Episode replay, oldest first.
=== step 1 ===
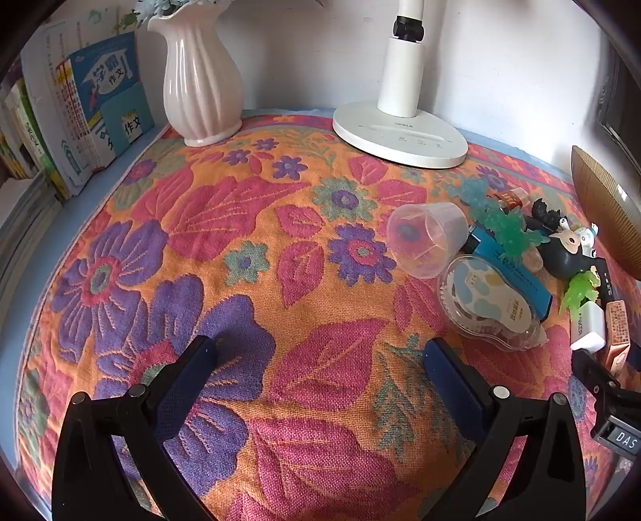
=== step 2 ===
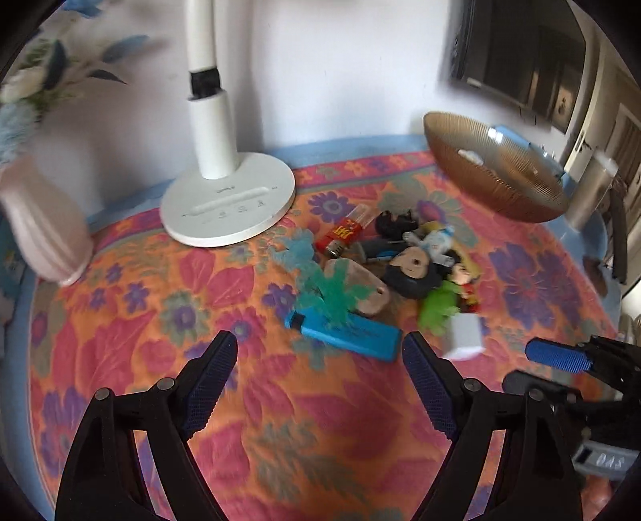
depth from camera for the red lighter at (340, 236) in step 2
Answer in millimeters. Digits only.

218

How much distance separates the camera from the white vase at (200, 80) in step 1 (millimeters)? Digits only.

168

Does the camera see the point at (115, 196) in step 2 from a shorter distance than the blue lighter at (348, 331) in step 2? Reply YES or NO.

NO.

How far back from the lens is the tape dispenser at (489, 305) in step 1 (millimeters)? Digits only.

103

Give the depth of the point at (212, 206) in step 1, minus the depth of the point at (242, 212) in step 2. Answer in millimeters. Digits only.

-65

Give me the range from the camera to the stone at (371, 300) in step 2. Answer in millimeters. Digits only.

181

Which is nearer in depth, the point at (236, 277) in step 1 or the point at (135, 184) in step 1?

point at (236, 277) in step 1

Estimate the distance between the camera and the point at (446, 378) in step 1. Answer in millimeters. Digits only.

82

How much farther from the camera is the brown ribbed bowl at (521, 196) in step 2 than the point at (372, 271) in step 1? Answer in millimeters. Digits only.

59

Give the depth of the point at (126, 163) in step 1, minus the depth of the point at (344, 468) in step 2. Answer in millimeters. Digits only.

130

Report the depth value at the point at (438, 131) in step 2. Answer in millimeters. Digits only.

333

